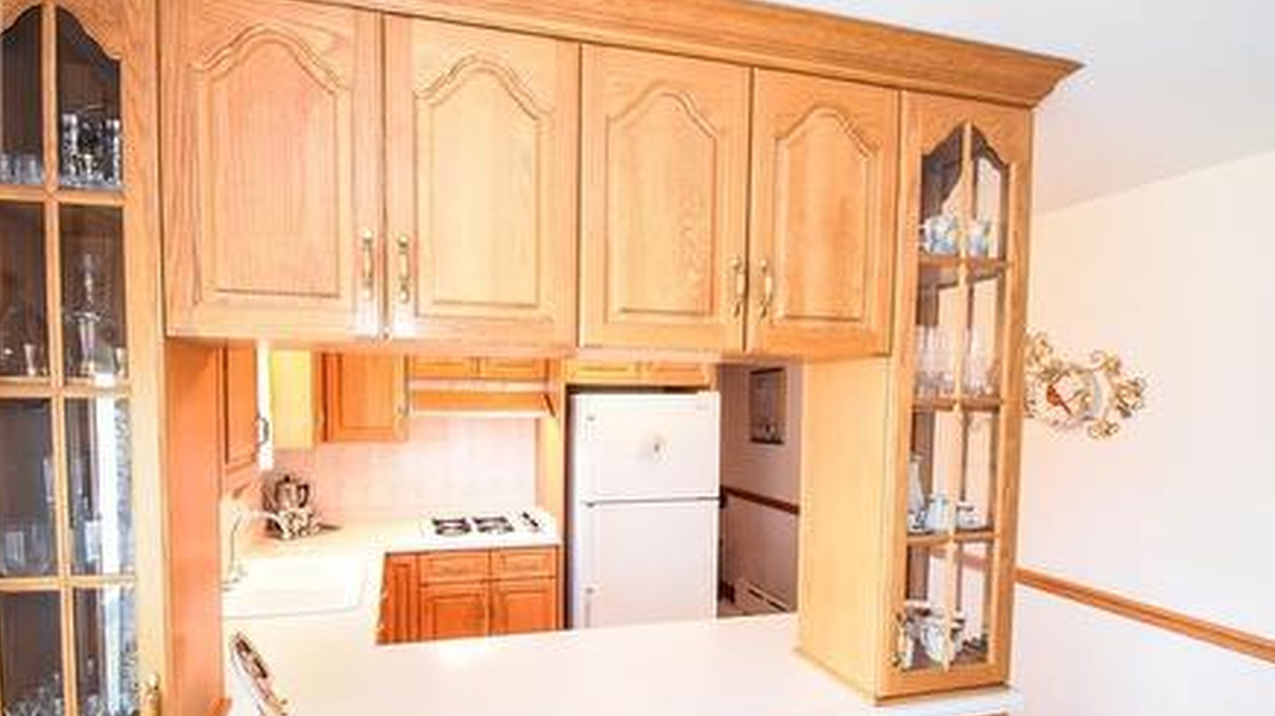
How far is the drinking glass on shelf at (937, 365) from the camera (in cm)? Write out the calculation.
Edge pixels: (935, 326), (935, 396)
True span ≈ 16.3 cm
Span in pixels = 396 − 326 = 70 px
Focal length ≈ 640 px
Depth = focal length × true span ÷ span in pixels = 640 × 16.3 ÷ 70 = 149.0 cm
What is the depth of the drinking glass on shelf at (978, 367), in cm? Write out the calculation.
Edge pixels: (981, 331), (979, 395)
True span ≈ 15.3 cm
Span in pixels = √((981 − 979)² + (395 − 331)²) = 64 px
Depth = focal length × true span ÷ span in pixels = 640 × 15.3 ÷ 64 = 153.0 cm
